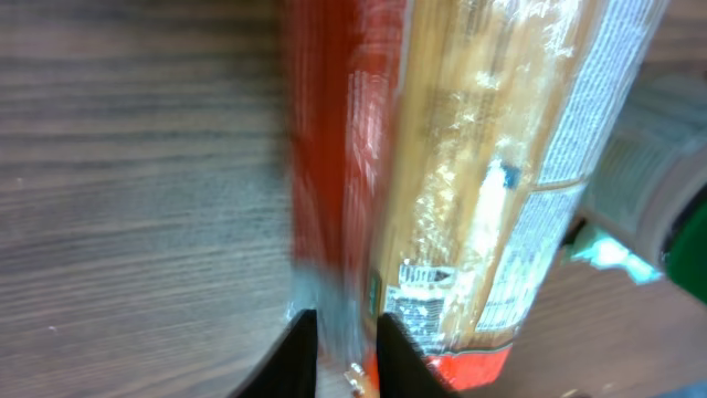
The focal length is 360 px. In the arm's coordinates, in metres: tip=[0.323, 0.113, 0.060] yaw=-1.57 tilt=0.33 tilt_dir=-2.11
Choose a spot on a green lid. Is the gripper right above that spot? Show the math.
Green lid: pixel (686, 261)
Going straight down, the gripper lands at: (307, 202)
Offset right in the picture ≈ 0.107 m
Offset up in the picture ≈ 0.004 m
Picture right, in the arm's axes = (cos(yaw), sin(yaw)) = (cos(-1.57), sin(-1.57)) = (0.001, -1.000)
Picture up, in the arm's axes = (-sin(yaw), cos(yaw)) = (1.000, 0.001)
Move = offset right × picture right + offset up × picture up = 0.107 × (0.001, -1.000) + 0.004 × (1.000, 0.001) = (0.004, -0.107) m
New position = tip + move = (0.323, 0.113) + (0.004, -0.107) = (0.327, 0.006) m
Length of the move = √(0.004² + (-0.107)²) = 0.107 m
Lined up (within 0.02 m)? 0.107 ≥ 0.02, so no
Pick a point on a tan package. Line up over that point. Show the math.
Tan package: pixel (524, 64)
Going straight down, the gripper lands at: (307, 202)
Offset right in the picture ≈ 0.057 m
Offset up in the picture ≈ 0.058 m
Picture right, in the arm's axes = (cos(yaw), sin(yaw)) = (cos(-1.57), sin(-1.57)) = (0.001, -1.000)
Picture up, in the arm's axes = (-sin(yaw), cos(yaw)) = (1.000, 0.001)
Move = offset right × picture right + offset up × picture up = 0.057 × (0.001, -1.000) + 0.058 × (1.000, 0.001) = (0.058, -0.057) m
New position = tip + move = (0.323, 0.113) + (0.058, -0.057) = (0.381, 0.056) m
Length of the move = √(0.058² + (-0.057)²) = 0.081 m
Lined up already (within 0.02 m)? 0.081 ≥ 0.02, so no
